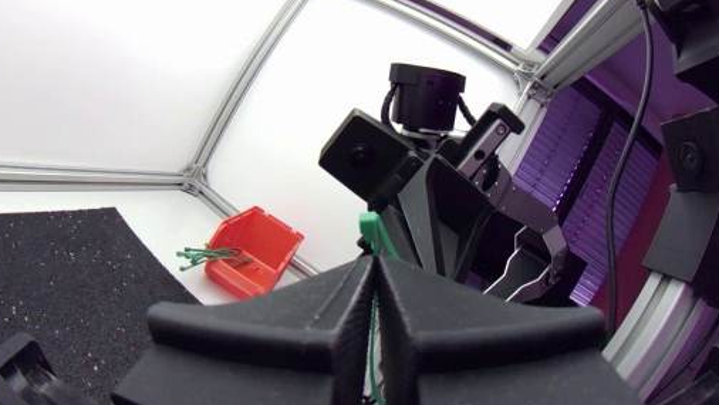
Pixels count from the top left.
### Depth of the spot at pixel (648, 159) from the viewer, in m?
1.999

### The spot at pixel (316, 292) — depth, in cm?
6.7

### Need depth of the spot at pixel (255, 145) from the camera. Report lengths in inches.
34.7

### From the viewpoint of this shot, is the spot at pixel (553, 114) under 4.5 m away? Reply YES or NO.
YES.

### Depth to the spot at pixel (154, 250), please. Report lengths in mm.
539

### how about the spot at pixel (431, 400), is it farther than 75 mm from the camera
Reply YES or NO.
NO.

